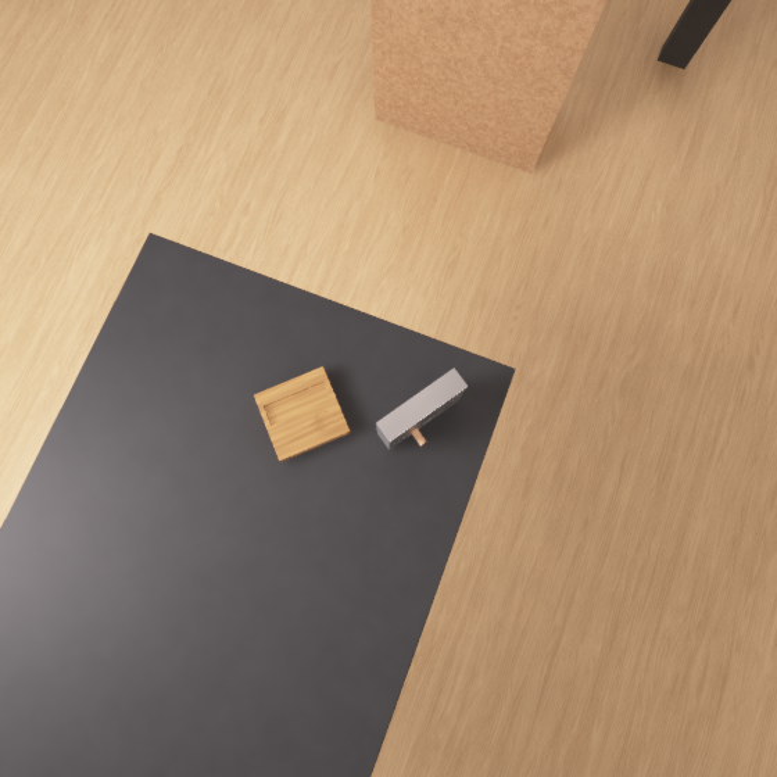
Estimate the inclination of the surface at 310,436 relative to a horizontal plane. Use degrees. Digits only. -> 0
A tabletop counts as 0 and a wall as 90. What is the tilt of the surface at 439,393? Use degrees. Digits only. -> 1
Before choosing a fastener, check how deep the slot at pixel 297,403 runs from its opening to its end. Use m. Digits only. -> 0.005
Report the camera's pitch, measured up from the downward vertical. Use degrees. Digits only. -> 11
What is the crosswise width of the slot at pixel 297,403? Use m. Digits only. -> 0.034
